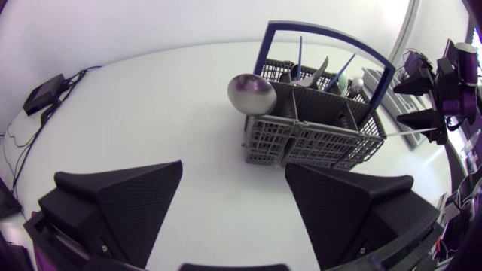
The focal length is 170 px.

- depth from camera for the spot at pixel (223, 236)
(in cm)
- 20 centimeters.
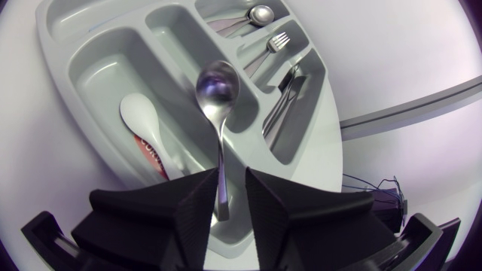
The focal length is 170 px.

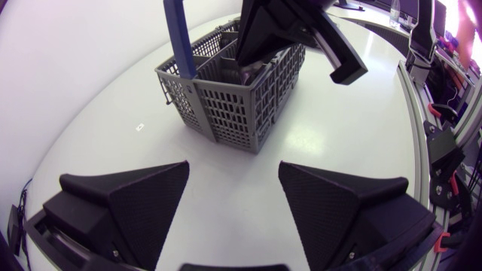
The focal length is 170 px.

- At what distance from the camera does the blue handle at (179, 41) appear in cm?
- 14 centimeters.
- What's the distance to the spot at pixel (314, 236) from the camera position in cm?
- 7 centimeters.
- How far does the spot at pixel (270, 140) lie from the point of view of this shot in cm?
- 25 centimeters.
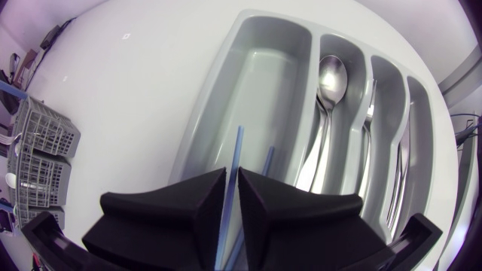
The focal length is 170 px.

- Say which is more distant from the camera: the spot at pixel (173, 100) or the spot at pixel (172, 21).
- The spot at pixel (172, 21).
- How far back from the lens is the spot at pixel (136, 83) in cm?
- 24 centimeters.
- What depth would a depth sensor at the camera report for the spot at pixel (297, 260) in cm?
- 3 centimeters.
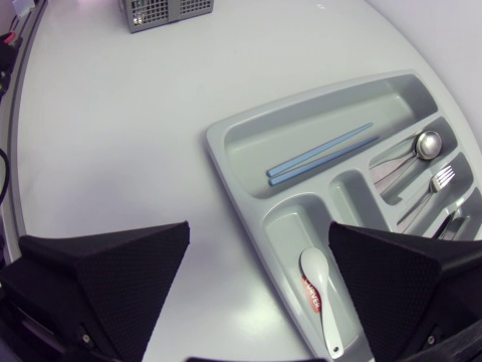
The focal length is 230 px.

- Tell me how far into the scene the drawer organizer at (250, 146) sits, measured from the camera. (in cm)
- 24 centimeters.
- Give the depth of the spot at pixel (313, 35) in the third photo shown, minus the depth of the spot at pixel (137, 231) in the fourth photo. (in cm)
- 6 centimeters.
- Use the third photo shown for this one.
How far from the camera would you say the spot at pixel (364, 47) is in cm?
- 42 centimeters.
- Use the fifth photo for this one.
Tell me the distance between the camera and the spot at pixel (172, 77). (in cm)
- 25 centimeters.
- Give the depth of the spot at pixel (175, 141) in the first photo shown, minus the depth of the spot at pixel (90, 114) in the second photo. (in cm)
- 22 centimeters.
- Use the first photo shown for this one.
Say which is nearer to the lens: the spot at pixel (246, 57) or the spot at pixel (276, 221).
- The spot at pixel (276, 221).
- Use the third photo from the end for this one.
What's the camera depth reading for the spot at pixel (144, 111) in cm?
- 34 centimeters.
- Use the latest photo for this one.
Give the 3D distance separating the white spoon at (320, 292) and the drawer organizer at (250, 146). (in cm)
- 17 centimeters.
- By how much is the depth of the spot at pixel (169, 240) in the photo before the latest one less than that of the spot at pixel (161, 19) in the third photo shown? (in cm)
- 57 centimeters.
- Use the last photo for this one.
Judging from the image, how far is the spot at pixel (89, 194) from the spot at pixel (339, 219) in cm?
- 24 centimeters.
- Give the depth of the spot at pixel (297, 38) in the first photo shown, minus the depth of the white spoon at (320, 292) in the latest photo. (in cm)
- 49 centimeters.
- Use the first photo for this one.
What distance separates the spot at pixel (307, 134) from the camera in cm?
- 22 centimeters.
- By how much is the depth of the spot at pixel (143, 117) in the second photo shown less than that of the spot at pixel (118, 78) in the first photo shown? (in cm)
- 31 centimeters.
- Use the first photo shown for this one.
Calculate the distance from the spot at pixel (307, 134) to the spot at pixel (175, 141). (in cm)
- 22 centimeters.
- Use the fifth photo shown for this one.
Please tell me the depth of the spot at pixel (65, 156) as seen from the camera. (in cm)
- 20 centimeters.
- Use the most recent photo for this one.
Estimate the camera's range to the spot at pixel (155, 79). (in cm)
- 25 centimeters.
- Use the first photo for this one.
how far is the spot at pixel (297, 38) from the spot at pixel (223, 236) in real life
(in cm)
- 79 centimeters.
